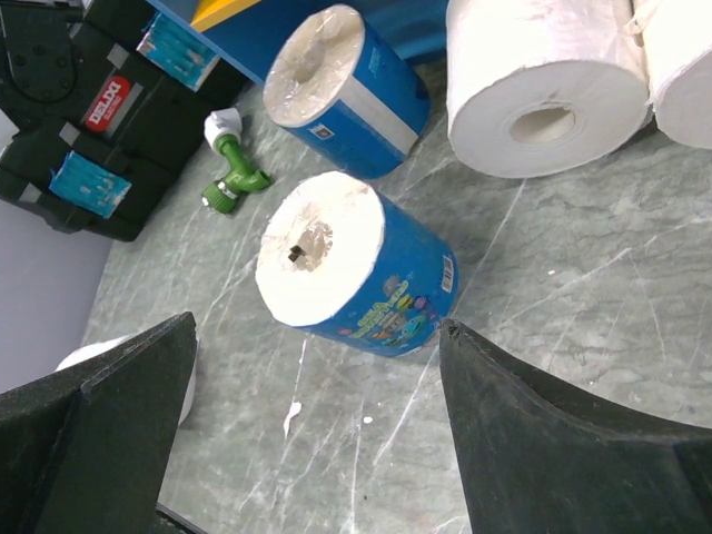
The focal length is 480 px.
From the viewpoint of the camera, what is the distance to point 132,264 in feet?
2.362

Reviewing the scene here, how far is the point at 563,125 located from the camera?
0.990 ft

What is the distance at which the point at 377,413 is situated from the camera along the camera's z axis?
0.369m

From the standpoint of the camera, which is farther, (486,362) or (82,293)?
(82,293)

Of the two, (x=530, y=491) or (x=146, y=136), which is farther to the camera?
(x=146, y=136)

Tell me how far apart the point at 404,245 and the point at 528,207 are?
0.343ft

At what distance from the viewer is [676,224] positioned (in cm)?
28.5

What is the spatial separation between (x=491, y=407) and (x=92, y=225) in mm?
715

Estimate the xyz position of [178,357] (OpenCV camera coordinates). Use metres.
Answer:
(-0.049, 0.025, 0.131)

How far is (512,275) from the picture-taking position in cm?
33.8

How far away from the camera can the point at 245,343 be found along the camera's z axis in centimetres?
49.4

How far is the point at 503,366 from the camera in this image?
0.102 meters

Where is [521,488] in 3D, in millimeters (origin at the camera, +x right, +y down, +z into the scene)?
(28, 38, 83)

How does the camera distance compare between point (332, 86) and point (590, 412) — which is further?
point (332, 86)

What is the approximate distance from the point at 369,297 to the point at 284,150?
1.044ft

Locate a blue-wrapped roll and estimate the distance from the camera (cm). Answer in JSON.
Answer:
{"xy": [386, 284], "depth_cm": 29.9}

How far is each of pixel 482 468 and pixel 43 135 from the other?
2.193 ft

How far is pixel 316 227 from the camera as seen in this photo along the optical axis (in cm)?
32.3
